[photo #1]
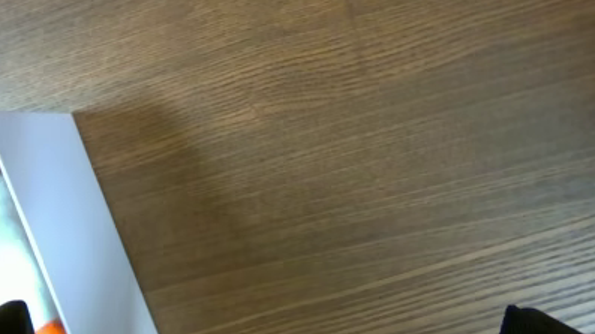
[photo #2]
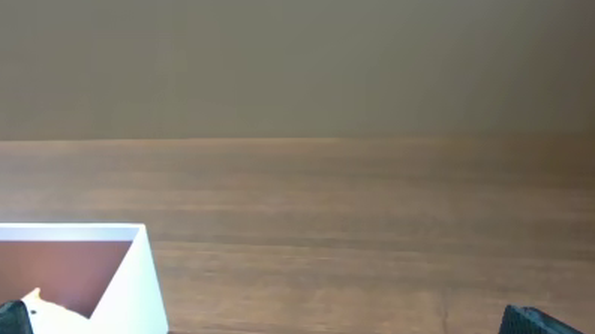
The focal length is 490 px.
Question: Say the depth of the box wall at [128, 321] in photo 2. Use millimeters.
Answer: 280 millimeters

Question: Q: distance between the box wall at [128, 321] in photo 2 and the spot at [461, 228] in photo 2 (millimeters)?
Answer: 300 millimeters

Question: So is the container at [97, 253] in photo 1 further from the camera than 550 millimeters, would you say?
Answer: No

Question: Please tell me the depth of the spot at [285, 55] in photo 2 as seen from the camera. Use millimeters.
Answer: 594 millimeters

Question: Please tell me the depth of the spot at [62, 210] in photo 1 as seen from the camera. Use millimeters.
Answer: 265 millimeters

